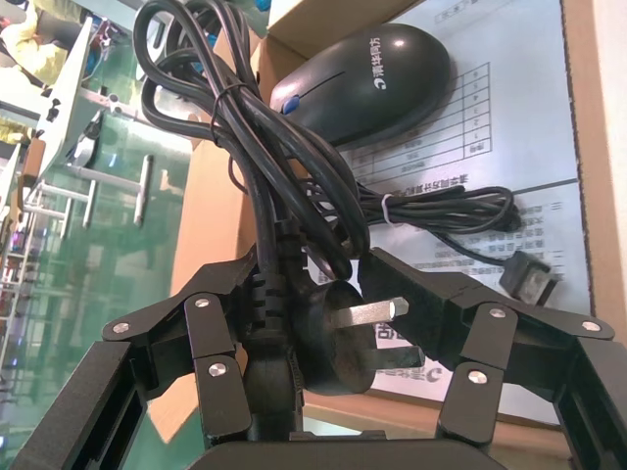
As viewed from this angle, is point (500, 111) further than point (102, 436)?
Yes

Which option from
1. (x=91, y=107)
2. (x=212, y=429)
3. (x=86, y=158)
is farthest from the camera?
(x=86, y=158)

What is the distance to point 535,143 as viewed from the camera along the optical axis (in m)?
0.191

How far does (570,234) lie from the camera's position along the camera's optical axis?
6.84 inches

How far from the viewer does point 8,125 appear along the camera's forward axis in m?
3.734

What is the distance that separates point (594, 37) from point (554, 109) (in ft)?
0.108

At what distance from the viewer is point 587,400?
0.291 ft

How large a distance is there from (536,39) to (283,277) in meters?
0.167

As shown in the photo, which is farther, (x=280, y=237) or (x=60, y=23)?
(x=60, y=23)

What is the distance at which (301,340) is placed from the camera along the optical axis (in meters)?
0.119

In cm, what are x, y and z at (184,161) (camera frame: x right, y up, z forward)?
(-71.4, 40.8, 231.5)

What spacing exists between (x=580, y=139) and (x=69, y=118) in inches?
73.94

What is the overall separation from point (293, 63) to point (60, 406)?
266 mm

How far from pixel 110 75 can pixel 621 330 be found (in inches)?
141.07

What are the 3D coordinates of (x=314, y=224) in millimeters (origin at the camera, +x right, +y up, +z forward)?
(0, 3, 135)

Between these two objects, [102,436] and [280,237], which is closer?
[102,436]

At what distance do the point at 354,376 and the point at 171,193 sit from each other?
238.0 centimetres

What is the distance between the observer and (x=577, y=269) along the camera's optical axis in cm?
17.0

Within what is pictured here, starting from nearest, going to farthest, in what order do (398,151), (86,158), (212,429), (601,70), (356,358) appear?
(212,429) < (356,358) < (601,70) < (398,151) < (86,158)

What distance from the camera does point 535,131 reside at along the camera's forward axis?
7.57 inches

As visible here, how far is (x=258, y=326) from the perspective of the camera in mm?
117

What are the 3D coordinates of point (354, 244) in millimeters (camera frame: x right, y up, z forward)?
(13, -3, 142)

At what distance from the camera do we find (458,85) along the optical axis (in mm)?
226
